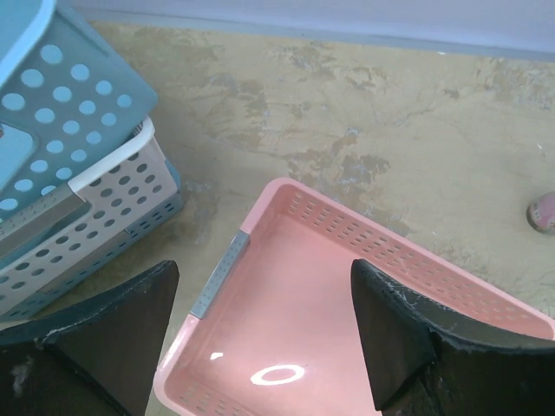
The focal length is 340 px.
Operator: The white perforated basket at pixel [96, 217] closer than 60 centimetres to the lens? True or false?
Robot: true
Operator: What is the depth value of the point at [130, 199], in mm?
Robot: 253 millimetres from the camera.
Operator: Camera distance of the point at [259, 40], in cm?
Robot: I'd say 45.8 centimetres.
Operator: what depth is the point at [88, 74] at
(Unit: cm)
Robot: Maybe 17.3 centimetres.
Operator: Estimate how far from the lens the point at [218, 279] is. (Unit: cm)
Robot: About 27.6 centimetres.
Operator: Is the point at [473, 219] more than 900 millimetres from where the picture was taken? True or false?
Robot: false
